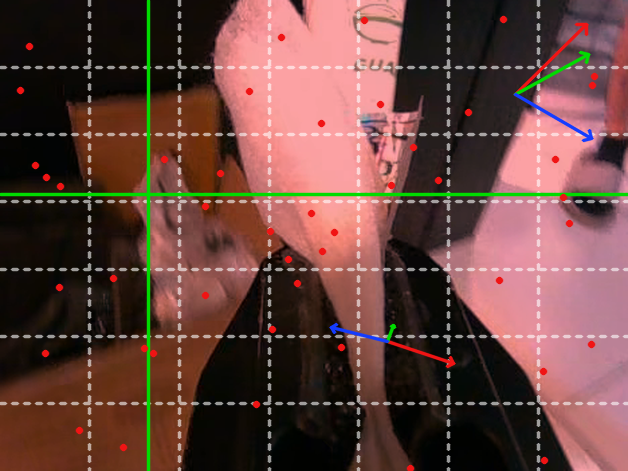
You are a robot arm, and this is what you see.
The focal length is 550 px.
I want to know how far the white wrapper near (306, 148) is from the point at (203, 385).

32 millimetres

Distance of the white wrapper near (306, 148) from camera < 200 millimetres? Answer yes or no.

yes

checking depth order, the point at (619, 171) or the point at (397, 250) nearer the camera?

the point at (397, 250)

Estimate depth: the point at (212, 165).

603 millimetres

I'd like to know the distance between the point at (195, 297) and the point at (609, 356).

791 millimetres

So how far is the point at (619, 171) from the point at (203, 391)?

1369 millimetres

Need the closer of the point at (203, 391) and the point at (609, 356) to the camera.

the point at (203, 391)

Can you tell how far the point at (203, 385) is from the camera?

64 millimetres

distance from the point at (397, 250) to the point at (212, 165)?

547 millimetres

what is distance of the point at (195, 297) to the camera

483 millimetres

